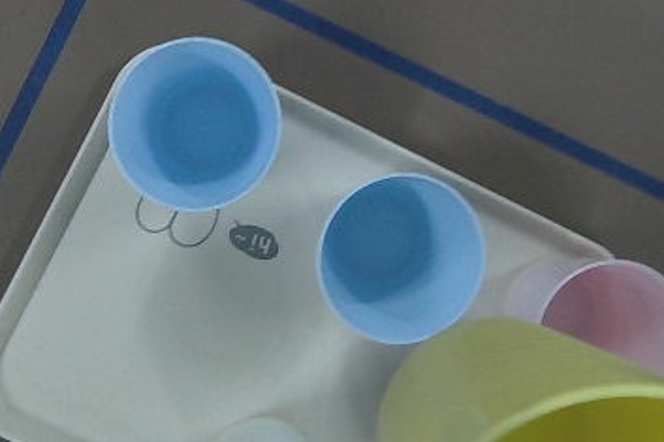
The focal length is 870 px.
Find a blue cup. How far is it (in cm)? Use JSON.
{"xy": [401, 241], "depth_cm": 47.4}
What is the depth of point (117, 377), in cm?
46.1
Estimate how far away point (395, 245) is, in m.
0.474
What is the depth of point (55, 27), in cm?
46.8
